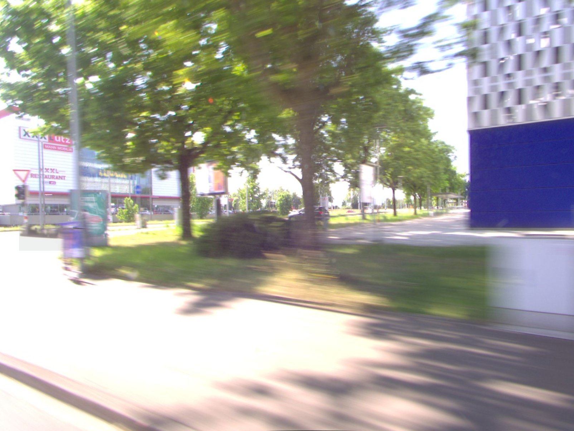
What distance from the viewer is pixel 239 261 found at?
31.6 ft

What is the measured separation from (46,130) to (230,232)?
11504 mm

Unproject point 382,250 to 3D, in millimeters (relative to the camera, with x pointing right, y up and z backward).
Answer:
(2888, -1001, -10392)

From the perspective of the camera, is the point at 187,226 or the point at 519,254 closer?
the point at 519,254

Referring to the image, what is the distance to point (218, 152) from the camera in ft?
56.9

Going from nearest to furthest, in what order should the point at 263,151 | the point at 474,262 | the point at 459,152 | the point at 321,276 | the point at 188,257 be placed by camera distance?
the point at 321,276 < the point at 474,262 < the point at 188,257 < the point at 263,151 < the point at 459,152

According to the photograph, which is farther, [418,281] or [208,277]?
[208,277]

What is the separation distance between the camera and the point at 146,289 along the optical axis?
23.0 feet

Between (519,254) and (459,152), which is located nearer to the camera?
(519,254)

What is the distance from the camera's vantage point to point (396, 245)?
11.4 metres

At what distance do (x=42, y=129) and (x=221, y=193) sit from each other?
1431cm

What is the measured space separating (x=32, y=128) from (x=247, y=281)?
1564cm

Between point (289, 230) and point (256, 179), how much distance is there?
8.88m

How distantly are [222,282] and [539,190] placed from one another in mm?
15621

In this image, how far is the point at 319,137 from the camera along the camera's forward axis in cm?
625

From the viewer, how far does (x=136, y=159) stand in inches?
629

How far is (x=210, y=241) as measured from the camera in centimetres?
1074

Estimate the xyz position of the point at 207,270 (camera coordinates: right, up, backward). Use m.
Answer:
(-1.84, -1.22, -8.27)

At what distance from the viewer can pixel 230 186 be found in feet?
97.1

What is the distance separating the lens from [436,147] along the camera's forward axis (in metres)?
51.7

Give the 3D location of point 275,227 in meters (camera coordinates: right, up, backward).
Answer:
(-0.35, -0.37, -11.37)

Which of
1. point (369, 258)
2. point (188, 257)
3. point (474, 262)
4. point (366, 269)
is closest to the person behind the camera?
point (366, 269)

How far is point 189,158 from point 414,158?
31594 millimetres
